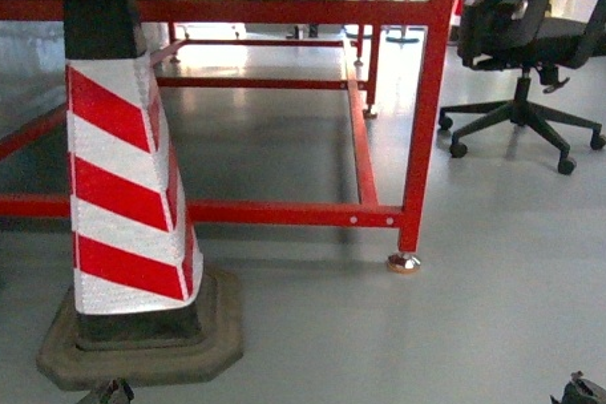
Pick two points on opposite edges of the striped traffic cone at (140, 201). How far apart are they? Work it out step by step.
Physical size ≈ 58.3 cm
Opposite edges: (140, 23), (140, 384)
Apparent size = 384 - 23 = 361 px
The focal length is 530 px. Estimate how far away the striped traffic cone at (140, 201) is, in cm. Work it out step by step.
Depth = focal length · physical size / apparent size = 530 · 58.3 / 361 = 85.6 cm
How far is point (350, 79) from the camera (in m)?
2.364
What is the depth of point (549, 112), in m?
1.984
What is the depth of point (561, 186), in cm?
170.5
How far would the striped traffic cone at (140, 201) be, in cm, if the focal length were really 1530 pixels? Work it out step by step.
Depth = focal length · physical size / apparent size = 1530 · 58.3 / 361 = 247.1 cm
